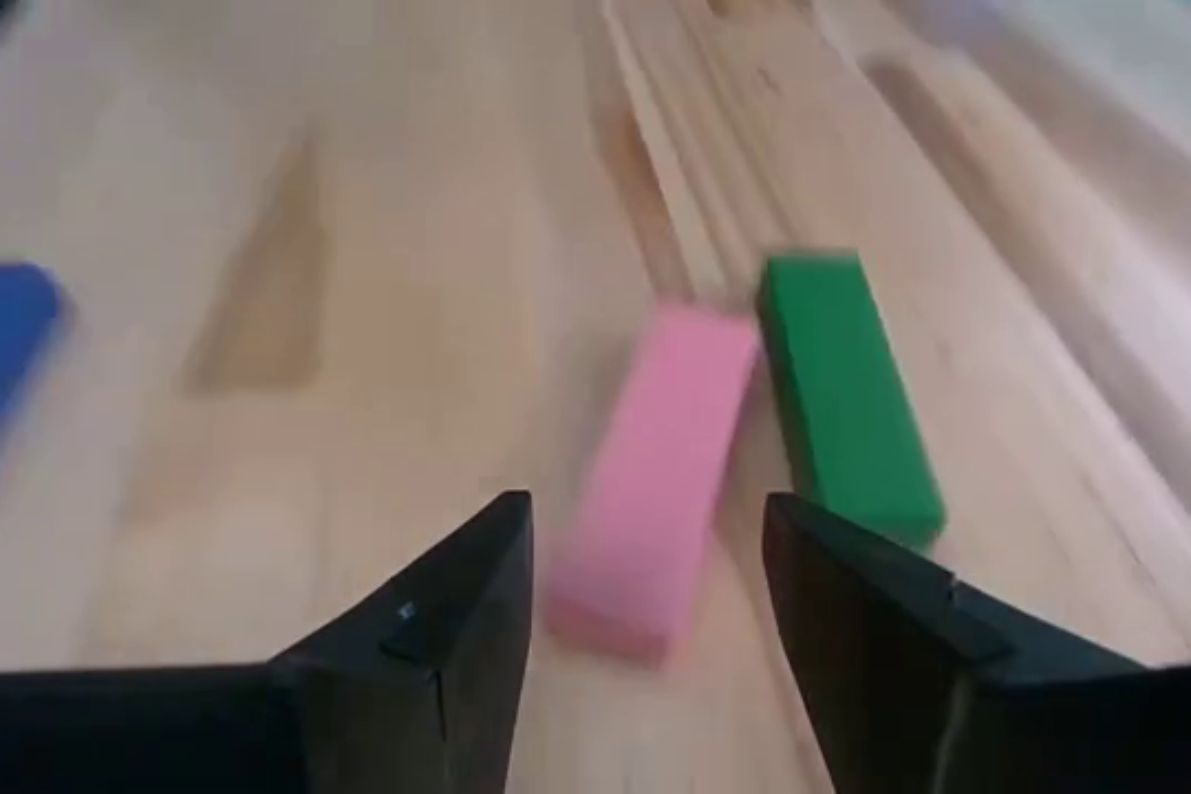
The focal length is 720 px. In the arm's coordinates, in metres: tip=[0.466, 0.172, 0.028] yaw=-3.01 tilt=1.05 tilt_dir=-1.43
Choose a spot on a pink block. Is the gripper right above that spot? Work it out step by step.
Pink block: at (653, 477)
Going straight down, the gripper lands at: (662, 577)
Error right in the image ≈ 0.000 m
Error up in the image ≈ 0.019 m
Image right, in the arm's axes = (cos(yaw), sin(yaw)) = (cos(-3.01), sin(-3.01)) = (-0.991, -0.131)
Image up, in the arm's axes = (-sin(yaw), cos(yaw)) = (0.131, -0.991)
Move = error right × image right + error up × image up = 0.000 × (-0.991, -0.131) + 0.019 × (0.131, -0.991) = (0.002, -0.019) m
Target = tip + move = (0.466, 0.172) + (0.002, -0.019) = (0.468, 0.153) m
Length of the move = √(0.002² + (-0.019)²) = 0.019 m
Lined up (within 0.02 m)? 0.019 < 0.02, so yes
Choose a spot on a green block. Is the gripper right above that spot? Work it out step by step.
Green block: at (845, 391)
Going straight down, the gripper lands at: (662, 577)
Error right in the image ≈ 0.041 m
Error up in the image ≈ 0.041 m
Image right, in the arm's axes = (cos(yaw), sin(yaw)) = (cos(-3.01), sin(-3.01)) = (-0.991, -0.131)
Image up, in the arm's axes = (-sin(yaw), cos(yaw)) = (0.131, -0.991)
Move = error right × image right + error up × image up = 0.041 × (-0.991, -0.131) + 0.041 × (0.131, -0.991) = (-0.035, -0.046) m
Target = tip + move = (0.466, 0.172) + (-0.035, -0.046) = (0.431, 0.126) m
Length of the move = √((-0.035)² + (-0.046)²) = 0.058 m
Lined up (within 0.02 m)? 0.058 ≥ 0.02, so no
